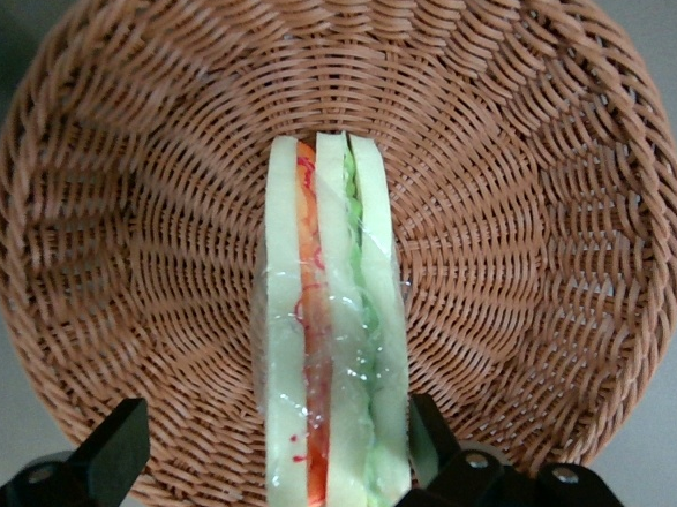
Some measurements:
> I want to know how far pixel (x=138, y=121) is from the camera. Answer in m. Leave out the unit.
0.209
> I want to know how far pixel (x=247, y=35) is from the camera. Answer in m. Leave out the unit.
0.200
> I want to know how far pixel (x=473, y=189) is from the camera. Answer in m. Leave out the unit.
0.216
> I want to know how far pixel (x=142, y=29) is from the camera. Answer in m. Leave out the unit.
0.177
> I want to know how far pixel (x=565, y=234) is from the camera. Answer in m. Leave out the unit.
0.219
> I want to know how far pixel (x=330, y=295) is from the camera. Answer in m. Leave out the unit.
0.162
